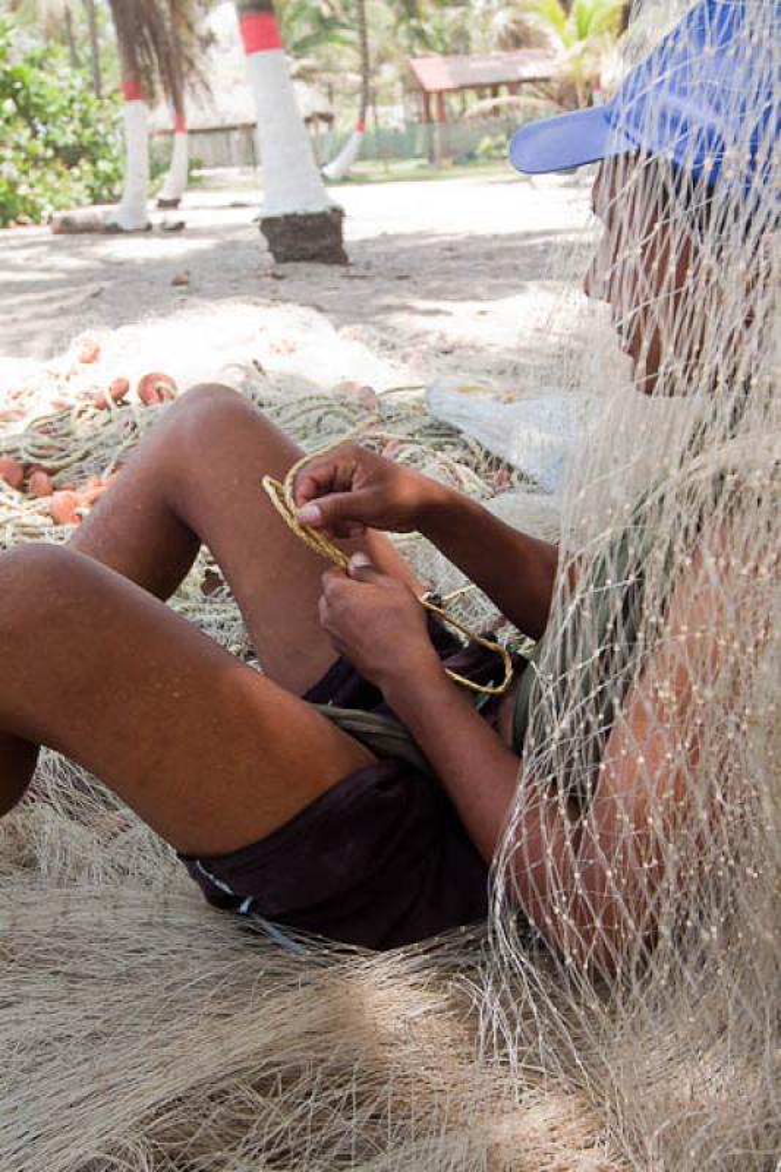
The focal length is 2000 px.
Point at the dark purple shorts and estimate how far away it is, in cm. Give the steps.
Position in the image: (364, 841)
Edges: (290, 926), (496, 657)
Size in the image = sqrt((496 - 290)**2 + (926 - 657)**2) = 339 px
Real size ~ 35.0 cm
Depth = focal length * real size / size in the image = 2000 * 35.0 / 339 = 206.5 cm
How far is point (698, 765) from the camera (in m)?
1.798
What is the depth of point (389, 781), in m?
2.045
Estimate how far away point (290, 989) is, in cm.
210.9
